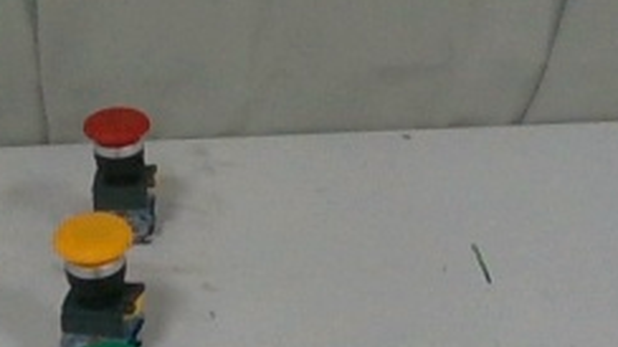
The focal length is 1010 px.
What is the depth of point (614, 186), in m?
0.643
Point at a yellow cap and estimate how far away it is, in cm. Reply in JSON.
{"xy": [89, 239], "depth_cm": 47.2}
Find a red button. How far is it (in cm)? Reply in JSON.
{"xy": [117, 125], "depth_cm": 57.5}
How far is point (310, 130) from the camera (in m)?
0.712
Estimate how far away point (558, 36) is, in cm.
66.0
